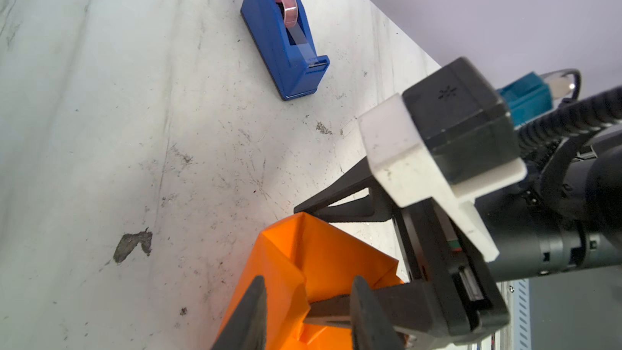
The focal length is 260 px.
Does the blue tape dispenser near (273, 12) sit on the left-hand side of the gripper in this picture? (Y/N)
Y
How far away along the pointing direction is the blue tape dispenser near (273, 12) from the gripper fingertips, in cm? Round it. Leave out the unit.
30
